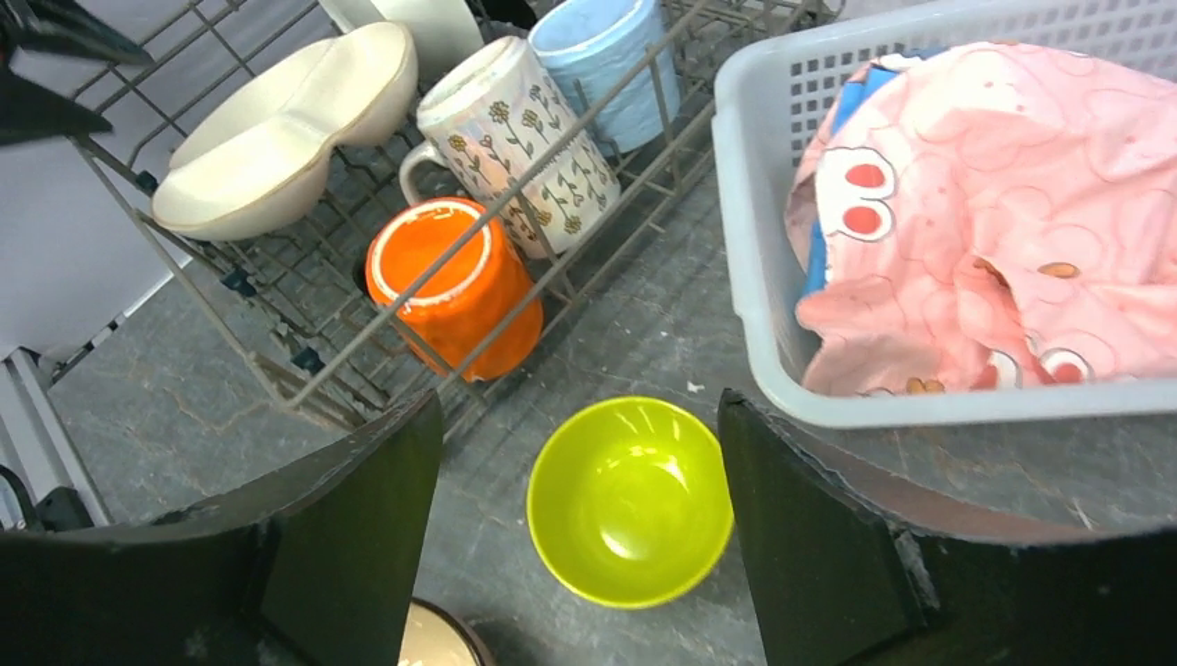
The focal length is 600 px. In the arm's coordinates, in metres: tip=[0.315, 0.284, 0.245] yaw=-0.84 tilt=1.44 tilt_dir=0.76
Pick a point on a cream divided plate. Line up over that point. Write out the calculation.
Cream divided plate: at (329, 100)
Where the gripper would land: (680, 564)
Error right in the picture ≈ -0.197 m
Error up in the picture ≈ 0.283 m
Picture right, in the arm's axes = (cos(yaw), sin(yaw)) = (cos(-0.84), sin(-0.84)) = (0.667, -0.745)
Picture up, in the arm's axes = (-sin(yaw), cos(yaw)) = (0.745, 0.667)
Move = error right * picture right + error up * picture up = -0.197 * (0.667, -0.745) + 0.283 * (0.745, 0.667) = (0.079, 0.336) m
Target = tip + move = (0.315, 0.284) + (0.079, 0.336) = (0.394, 0.620) m
Distance to move = sqrt(0.079^2 + 0.336^2) = 0.345 m
Already lined up (within 0.02 m)? 0.345 >= 0.02, so no
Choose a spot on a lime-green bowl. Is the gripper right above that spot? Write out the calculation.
Lime-green bowl: at (626, 491)
Where the gripper would land: (680, 564)
Error right in the picture ≈ -0.031 m
Error up in the picture ≈ 0.046 m
Picture right, in the arm's axes = (cos(yaw), sin(yaw)) = (cos(-0.84), sin(-0.84)) = (0.667, -0.745)
Picture up, in the arm's axes = (-sin(yaw), cos(yaw)) = (0.745, 0.667)
Move = error right * picture right + error up * picture up = -0.031 * (0.667, -0.745) + 0.046 * (0.745, 0.667) = (0.014, 0.054) m
Target = tip + move = (0.315, 0.284) + (0.014, 0.054) = (0.329, 0.338) m
Distance to move = sqrt(0.014^2 + 0.054^2) = 0.056 m
Lined up (within 0.02 m)? 0.056 >= 0.02, so no
